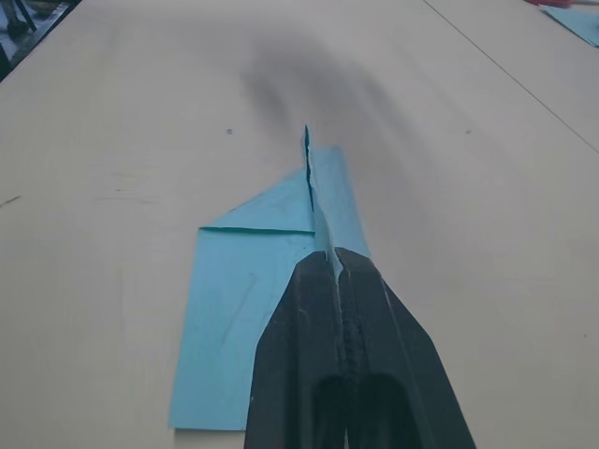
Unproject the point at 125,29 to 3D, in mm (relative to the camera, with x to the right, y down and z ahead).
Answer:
(-124, -138, 258)

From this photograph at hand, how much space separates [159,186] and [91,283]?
52 mm

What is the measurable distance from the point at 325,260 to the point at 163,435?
0.07 m

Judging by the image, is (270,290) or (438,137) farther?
(438,137)

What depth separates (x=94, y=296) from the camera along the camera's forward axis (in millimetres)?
123

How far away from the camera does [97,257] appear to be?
13.4 cm

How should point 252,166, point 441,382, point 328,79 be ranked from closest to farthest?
1. point 441,382
2. point 252,166
3. point 328,79

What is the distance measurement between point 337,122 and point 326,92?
0.03 metres

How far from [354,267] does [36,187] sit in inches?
5.66

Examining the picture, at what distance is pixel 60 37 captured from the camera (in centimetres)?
23.7

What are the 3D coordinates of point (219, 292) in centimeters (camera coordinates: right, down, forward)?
(-2.8, 2.5, 12.8)

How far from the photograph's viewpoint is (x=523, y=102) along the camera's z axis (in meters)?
0.28

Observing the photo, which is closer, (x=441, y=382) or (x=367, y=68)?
(x=441, y=382)

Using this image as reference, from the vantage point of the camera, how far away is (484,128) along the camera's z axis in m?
0.24

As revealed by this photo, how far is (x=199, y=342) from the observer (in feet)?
0.38

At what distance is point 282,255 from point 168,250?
0.147ft

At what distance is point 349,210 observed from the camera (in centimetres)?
16.7

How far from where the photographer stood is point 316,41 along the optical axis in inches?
11.31

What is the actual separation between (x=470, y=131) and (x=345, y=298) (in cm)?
20.4

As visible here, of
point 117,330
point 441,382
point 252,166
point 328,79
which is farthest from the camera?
point 328,79

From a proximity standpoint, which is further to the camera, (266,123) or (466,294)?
(266,123)

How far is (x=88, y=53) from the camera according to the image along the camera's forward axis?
0.753 feet

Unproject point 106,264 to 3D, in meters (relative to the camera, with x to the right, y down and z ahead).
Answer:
(-0.070, 0.015, 0.132)
